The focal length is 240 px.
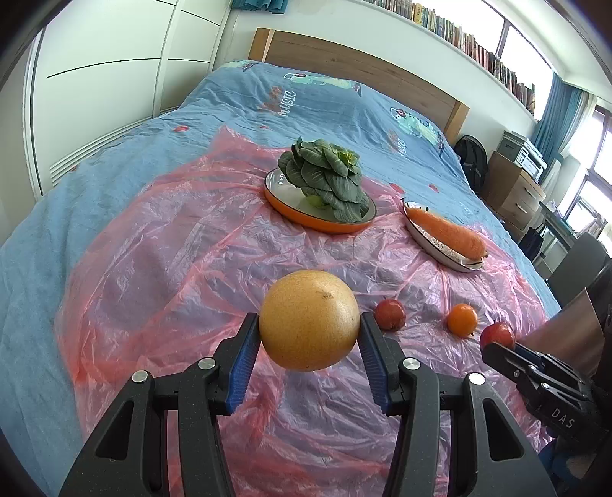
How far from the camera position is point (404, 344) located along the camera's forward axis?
0.200m

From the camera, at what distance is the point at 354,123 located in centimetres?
81.0

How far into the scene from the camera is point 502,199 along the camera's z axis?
1287 millimetres

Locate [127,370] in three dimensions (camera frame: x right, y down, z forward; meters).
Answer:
(-0.107, 0.067, 0.098)

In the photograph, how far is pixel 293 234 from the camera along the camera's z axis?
264 millimetres

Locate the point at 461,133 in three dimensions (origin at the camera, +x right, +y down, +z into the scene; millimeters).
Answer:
(1184, -958, 1322)

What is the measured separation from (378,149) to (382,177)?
34.7 centimetres

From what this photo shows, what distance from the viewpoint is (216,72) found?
2.474 ft

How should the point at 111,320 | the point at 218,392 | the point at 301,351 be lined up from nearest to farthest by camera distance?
the point at 218,392 < the point at 301,351 < the point at 111,320

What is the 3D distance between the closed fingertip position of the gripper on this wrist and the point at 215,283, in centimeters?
8.9

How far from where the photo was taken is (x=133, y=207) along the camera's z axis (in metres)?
0.199

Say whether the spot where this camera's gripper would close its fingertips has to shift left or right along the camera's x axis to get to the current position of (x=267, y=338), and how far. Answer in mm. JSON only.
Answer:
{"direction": "left", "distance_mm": 17}

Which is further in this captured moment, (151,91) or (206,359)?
(151,91)

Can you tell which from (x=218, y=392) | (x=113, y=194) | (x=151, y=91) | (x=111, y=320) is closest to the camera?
(x=218, y=392)

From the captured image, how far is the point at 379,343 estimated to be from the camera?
0.294 ft

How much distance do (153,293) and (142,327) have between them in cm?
3.3

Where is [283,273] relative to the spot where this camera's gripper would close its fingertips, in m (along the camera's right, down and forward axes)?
(-0.021, -0.021, 0.084)

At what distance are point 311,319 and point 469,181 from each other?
6.032 feet

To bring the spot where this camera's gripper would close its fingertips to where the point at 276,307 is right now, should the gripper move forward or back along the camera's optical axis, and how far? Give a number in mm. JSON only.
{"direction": "back", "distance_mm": 29}

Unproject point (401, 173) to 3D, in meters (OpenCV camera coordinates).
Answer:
(0.281, -0.252, 0.628)

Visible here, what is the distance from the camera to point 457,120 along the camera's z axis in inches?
48.10

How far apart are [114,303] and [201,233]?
0.363 feet

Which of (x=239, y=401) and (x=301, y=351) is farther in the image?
(x=301, y=351)

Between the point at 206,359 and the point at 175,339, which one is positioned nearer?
the point at 206,359

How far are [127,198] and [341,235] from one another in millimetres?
280

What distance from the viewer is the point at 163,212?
0.218 meters

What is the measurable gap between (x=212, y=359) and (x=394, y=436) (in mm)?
152
